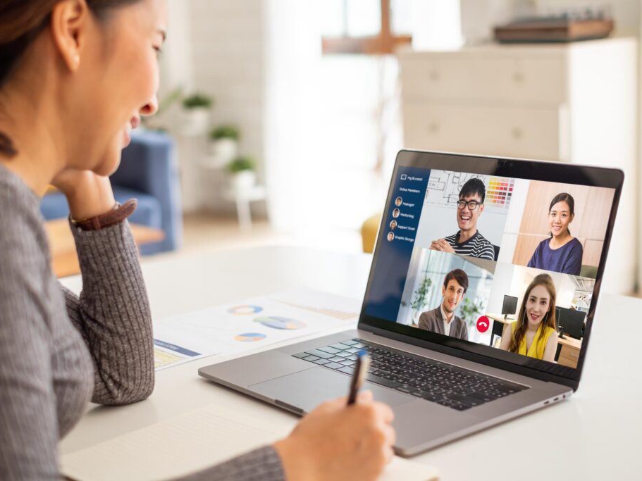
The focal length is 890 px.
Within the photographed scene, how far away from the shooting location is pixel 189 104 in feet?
19.1

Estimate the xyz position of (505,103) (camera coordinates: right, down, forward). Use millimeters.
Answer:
(751, -556, 3604)

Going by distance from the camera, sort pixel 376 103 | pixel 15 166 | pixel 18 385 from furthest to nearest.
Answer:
pixel 376 103
pixel 15 166
pixel 18 385

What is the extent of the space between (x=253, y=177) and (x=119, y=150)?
15.9 feet

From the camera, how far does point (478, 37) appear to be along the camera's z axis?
155 inches

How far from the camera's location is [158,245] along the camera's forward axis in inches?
181

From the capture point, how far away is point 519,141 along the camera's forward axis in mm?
3608

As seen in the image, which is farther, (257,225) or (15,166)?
(257,225)

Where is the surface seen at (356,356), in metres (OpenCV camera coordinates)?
(0.05, 0.15, 1.15)

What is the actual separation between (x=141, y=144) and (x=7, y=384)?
13.5 ft

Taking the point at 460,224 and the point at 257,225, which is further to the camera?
the point at 257,225

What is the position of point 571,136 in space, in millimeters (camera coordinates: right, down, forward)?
(981, -409, 3478)

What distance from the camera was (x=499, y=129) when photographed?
3.66 metres

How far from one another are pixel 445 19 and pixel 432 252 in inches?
146

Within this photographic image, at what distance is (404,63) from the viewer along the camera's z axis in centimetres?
388

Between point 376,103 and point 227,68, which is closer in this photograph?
point 376,103

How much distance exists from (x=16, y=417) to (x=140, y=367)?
0.43m

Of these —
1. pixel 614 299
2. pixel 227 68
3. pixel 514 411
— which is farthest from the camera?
pixel 227 68

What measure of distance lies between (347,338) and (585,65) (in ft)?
8.42

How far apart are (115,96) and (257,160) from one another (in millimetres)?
5071

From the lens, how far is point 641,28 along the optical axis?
12.0ft

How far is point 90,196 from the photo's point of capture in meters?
1.11

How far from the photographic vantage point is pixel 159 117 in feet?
20.0
